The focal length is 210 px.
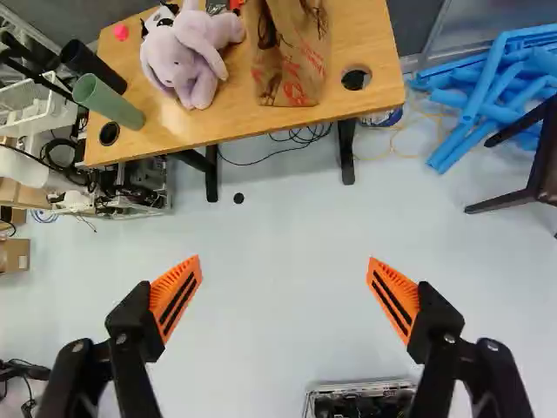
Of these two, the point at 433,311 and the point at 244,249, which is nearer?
the point at 433,311

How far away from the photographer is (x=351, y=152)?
1200 mm

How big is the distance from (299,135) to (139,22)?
888 millimetres

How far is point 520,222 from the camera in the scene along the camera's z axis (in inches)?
40.44

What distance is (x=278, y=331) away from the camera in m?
1.197

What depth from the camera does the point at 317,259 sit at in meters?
1.206

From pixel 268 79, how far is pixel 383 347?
1.294 metres

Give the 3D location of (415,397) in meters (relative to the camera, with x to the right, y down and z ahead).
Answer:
(0.052, 0.072, 0.082)

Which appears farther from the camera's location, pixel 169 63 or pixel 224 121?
pixel 224 121

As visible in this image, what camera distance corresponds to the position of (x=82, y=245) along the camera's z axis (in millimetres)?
1594

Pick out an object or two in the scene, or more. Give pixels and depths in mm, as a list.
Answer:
- bag [292,64]: 436 mm
- table [236,117]: 622 mm

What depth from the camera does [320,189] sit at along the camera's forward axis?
1.258m

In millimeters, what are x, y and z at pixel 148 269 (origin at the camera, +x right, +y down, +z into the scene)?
(-958, 361, 1436)

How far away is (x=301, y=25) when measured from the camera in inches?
17.93

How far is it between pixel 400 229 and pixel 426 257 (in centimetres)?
19.1

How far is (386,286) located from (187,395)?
65.87 inches

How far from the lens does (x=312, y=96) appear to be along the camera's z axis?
537 millimetres
